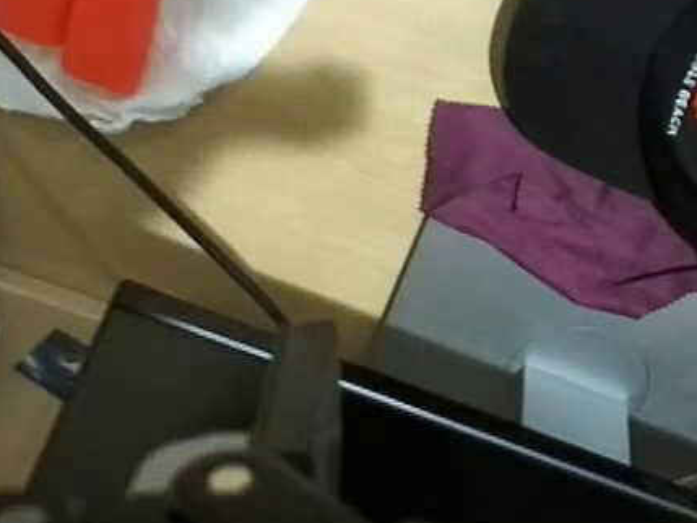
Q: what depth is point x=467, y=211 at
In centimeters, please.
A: ~65.4 cm
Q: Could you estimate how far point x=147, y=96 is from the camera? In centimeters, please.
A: ~63.9 cm
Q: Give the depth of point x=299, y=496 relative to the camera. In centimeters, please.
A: ~11.4 cm
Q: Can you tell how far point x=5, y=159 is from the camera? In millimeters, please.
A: ~692 mm
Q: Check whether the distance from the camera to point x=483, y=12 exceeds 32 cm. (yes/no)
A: yes
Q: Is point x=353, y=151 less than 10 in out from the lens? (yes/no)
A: no
